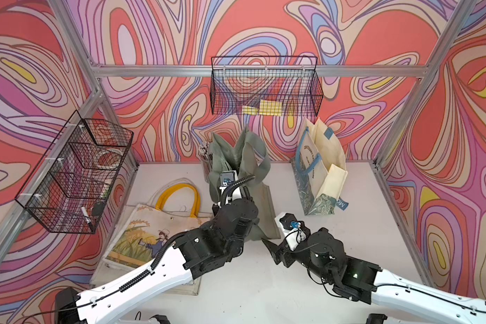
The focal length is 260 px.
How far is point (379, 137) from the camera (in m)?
1.18
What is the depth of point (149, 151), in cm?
121.5
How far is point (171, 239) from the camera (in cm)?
49.2
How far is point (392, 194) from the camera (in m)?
1.17
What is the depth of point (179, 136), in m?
1.16
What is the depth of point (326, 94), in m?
1.02
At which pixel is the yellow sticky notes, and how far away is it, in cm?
(265, 107), 93.4 cm
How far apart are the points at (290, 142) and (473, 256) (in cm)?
75.6
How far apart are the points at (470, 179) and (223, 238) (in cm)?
76.8
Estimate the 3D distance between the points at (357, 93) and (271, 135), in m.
0.38
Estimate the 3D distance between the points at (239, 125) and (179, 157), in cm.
34.9
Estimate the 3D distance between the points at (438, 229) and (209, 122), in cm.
95.1
